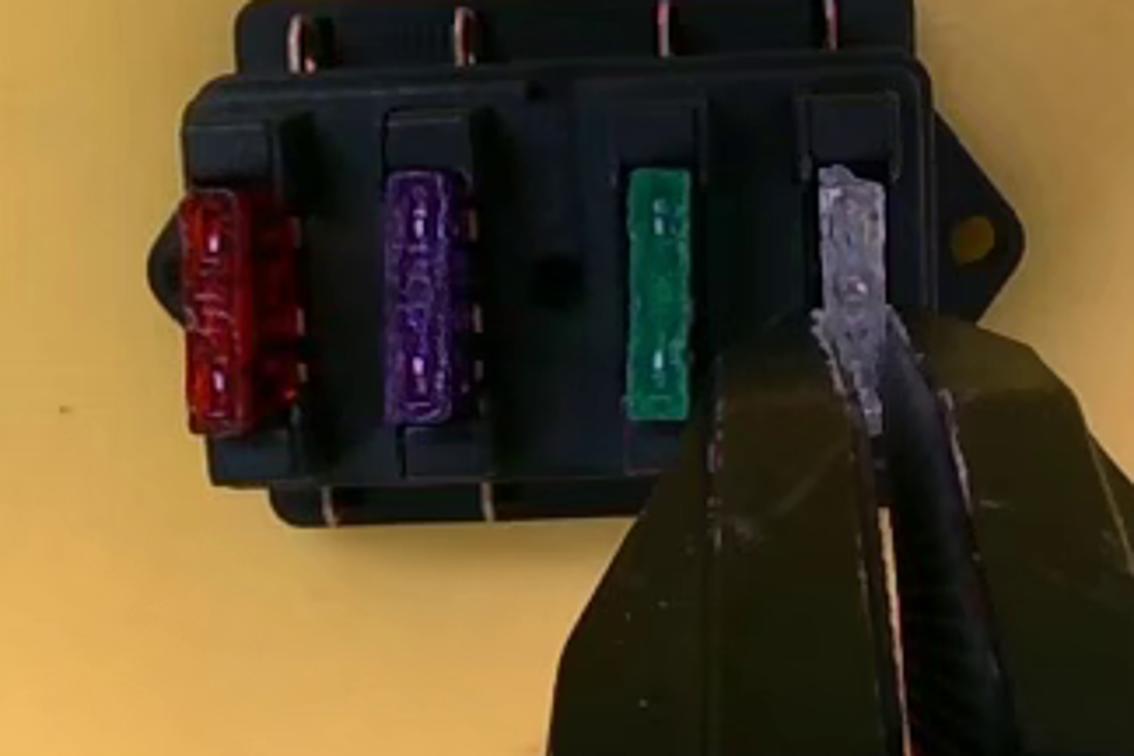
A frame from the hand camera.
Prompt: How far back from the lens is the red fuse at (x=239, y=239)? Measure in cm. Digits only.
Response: 11.6

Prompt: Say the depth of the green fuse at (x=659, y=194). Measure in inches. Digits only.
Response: 4.4

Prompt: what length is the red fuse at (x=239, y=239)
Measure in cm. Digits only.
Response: 2.1

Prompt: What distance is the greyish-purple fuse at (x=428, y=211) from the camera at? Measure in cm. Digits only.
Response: 11.5

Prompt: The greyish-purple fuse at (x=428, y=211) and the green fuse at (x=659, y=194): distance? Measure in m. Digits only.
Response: 0.020

